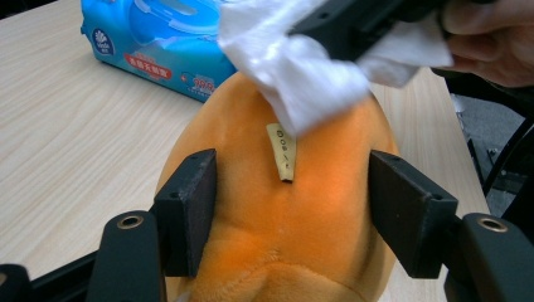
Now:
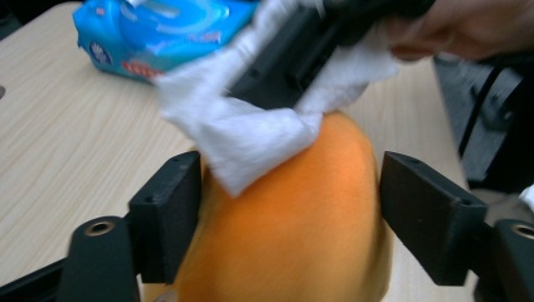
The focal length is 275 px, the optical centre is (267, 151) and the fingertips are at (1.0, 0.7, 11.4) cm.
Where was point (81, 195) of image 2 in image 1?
[45, 192]
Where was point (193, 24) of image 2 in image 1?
[207, 24]
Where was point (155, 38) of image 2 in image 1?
[166, 32]
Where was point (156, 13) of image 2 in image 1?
[171, 8]
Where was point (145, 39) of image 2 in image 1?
[155, 31]
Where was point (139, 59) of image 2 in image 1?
[144, 52]
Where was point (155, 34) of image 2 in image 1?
[166, 28]
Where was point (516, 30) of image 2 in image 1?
out of view
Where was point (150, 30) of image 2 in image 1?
[162, 23]
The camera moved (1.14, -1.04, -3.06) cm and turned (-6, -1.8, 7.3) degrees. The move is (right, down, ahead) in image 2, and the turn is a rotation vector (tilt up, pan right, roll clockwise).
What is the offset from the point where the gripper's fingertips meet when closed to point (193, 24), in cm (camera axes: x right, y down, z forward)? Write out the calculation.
Same point in image 1: (207, 24)
Lens distortion: small
Corrected for the turn = (207, 24) rotated by (6, 1.8, -7.3) degrees = (195, -3)
Shift in y = -3 - 24 = -27 px
Pixels from centre = -3 - 151 = -154 px
Depth = (focal length · move down - pixels from centre · move ahead) / shift = (275 · (-1.04) - (-154) · (-3.06)) / (-27) = (-286 - 471.24) / (-27) = -757.24 / (-27) = 28.0 cm
Right of the camera ≈ -7.6 cm
Down from the camera ≈ -13.1 cm
Offset = (right, down, depth) - fingertips = (-7.6, -13.1, 28.0) - (1.0, 0.7, 11.4) = (-8.6, -13.8, 16.6) cm
If I closed now, would that point be between the fingertips? no
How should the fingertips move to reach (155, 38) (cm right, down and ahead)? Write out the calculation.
Same point in image 1: (166, 32)
Lens distortion: small
Corrected for the turn = (166, 32) rotated by (6, 1.8, -7.3) degrees = (154, 12)
Shift in y = 12 - 38 = -26 px
Pixels from centre = 12 - 151 = -139 px
Depth = (focal length · move down - pixels from centre · move ahead) / shift = (275 · (-1.04) - (-139) · (-3.06)) / (-26) = (-286 - 425.34) / (-26) = -711.34 / (-26) = 27.4 cm
Right of the camera ≈ -11.2 cm
Down from the camera ≈ -11.4 cm
Offset = (right, down, depth) - fingertips = (-11.2, -11.4, 27.4) - (1.0, 0.7, 11.4) = (-12.2, -12.1, 16.0) cm
If I closed now, would that point be between the fingertips? no
